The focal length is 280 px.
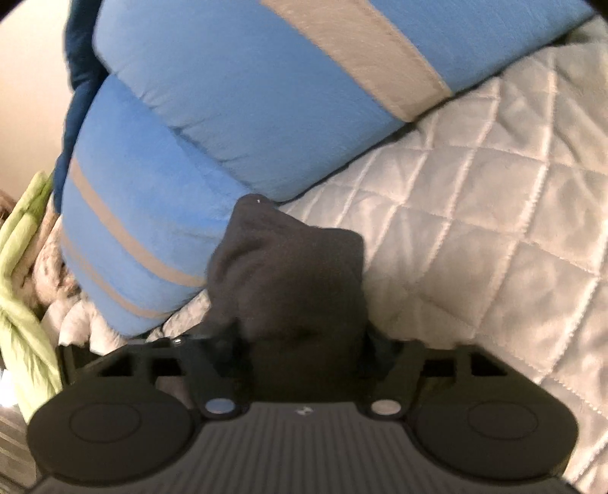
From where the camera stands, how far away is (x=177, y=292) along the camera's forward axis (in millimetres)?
442

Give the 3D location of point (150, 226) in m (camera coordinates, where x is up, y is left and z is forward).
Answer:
(0.039, 0.192, 0.324)

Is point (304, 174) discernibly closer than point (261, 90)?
No

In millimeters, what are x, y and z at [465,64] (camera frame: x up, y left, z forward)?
(121, -103, 125)

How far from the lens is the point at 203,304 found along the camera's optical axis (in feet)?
1.380

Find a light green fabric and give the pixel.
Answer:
(22,246)

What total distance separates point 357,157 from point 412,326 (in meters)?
0.146

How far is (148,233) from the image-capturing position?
334 mm

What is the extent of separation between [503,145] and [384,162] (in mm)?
90

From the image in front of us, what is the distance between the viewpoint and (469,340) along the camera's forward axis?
102 mm

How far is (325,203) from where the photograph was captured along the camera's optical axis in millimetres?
229

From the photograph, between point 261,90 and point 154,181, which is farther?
point 154,181

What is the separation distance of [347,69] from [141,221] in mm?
302

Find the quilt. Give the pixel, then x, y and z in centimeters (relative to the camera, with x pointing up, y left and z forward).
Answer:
(475, 209), at (2.3, -8.6, 12.1)

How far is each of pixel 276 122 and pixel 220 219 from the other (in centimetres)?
12.9

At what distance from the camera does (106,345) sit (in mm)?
551

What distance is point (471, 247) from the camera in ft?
0.383

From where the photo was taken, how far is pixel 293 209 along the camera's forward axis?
27.0cm

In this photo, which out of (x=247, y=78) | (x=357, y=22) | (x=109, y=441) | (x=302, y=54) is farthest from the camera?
(x=247, y=78)
